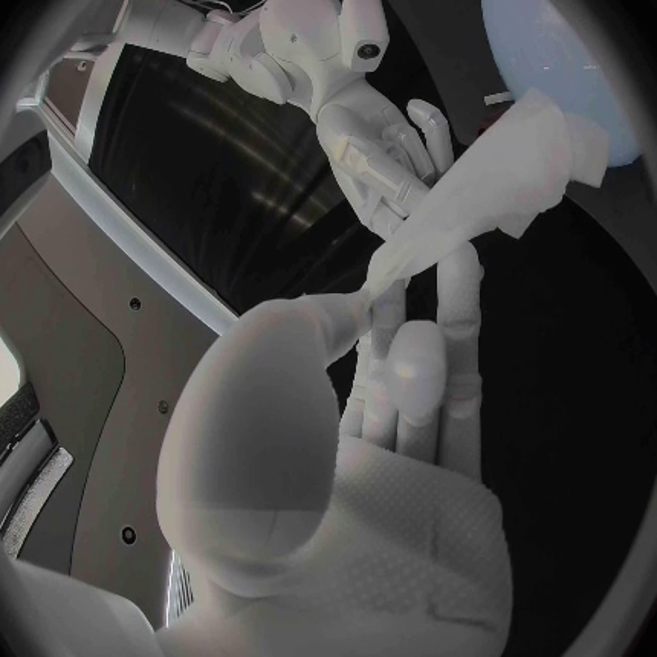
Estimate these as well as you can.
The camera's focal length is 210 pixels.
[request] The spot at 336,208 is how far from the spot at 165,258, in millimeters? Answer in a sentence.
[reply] The distance of the spot at 165,258 from the spot at 336,208 is about 1173 millimeters.
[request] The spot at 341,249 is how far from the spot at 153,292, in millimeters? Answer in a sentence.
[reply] The distance of the spot at 153,292 from the spot at 341,249 is about 1185 millimeters.
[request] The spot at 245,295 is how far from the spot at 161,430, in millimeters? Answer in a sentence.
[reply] The distance of the spot at 161,430 from the spot at 245,295 is about 914 millimeters.
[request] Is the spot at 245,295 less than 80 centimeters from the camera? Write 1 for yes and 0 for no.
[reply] 0
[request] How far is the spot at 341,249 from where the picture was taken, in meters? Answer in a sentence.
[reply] From where the picture was taken, the spot at 341,249 is about 1.156 meters away.
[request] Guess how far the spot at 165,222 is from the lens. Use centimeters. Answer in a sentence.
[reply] In this image, the depth of the spot at 165,222 is roughly 107.5 centimeters.
